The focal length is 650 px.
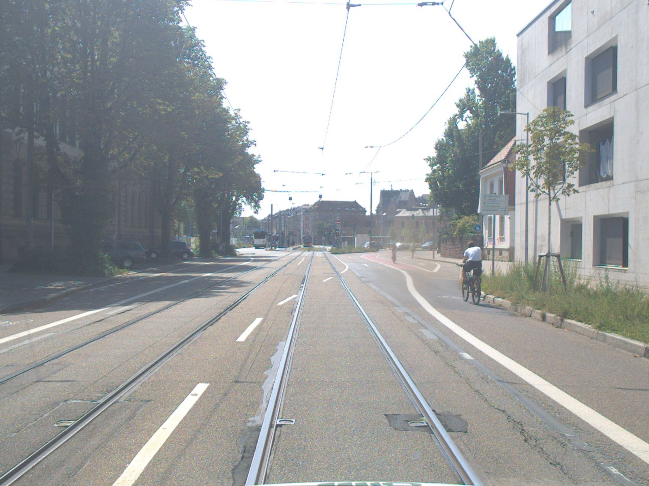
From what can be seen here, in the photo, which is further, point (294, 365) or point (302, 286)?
point (302, 286)

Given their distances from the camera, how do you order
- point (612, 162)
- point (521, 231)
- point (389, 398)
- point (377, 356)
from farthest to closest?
1. point (521, 231)
2. point (612, 162)
3. point (377, 356)
4. point (389, 398)

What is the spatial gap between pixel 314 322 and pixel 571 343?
464cm

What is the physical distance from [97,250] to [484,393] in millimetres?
25257

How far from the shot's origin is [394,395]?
6.62 m

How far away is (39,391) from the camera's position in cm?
701

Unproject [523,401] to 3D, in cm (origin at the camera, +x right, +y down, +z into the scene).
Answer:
(195, 148, 640)

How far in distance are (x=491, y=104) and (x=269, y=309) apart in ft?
214

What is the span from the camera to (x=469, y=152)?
242 ft

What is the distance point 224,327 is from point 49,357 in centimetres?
335

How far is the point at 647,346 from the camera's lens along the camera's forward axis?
32.4ft

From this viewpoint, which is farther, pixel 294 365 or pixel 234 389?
pixel 294 365

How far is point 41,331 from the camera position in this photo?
38.3ft

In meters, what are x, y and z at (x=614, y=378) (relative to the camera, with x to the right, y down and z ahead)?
(3.54, 1.57, 7.96)

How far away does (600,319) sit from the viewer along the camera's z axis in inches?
474

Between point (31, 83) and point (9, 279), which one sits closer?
point (9, 279)

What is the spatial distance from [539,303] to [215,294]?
29.5 ft

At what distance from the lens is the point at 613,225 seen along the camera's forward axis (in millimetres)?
26779

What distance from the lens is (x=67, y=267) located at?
28513mm

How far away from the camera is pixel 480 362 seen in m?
8.47

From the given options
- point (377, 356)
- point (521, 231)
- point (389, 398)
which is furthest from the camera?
point (521, 231)

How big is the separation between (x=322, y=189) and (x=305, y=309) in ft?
159

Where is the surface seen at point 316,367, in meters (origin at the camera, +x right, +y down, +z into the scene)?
(-0.10, 1.45, 8.00)
